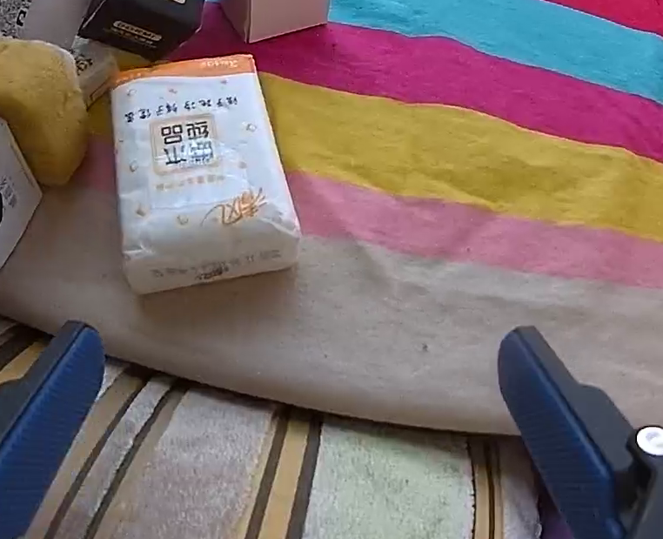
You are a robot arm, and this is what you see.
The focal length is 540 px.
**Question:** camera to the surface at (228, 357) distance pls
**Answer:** Approximately 0.156 m.

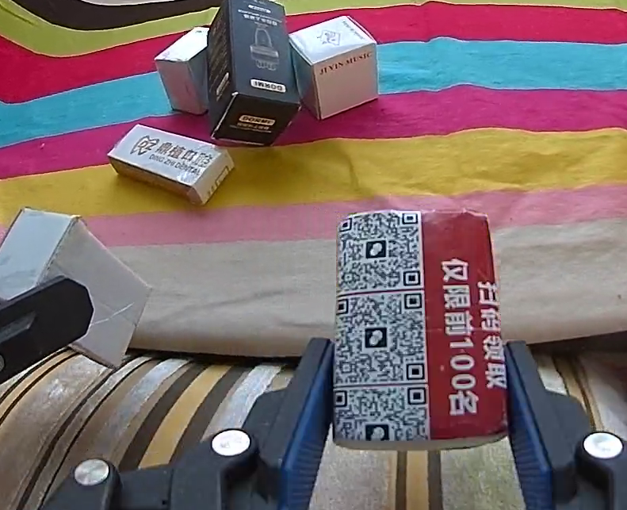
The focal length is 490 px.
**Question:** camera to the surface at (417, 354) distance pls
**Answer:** Approximately 0.098 m.

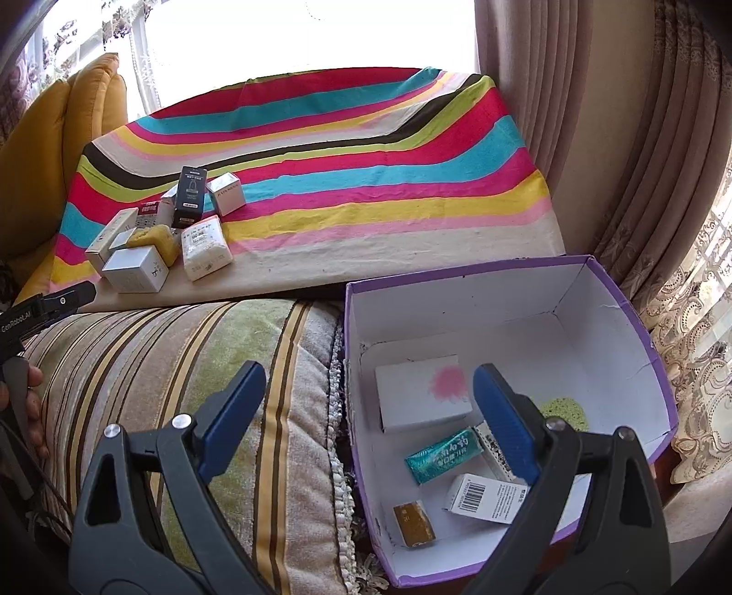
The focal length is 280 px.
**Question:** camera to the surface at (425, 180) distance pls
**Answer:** Approximately 0.378 m.

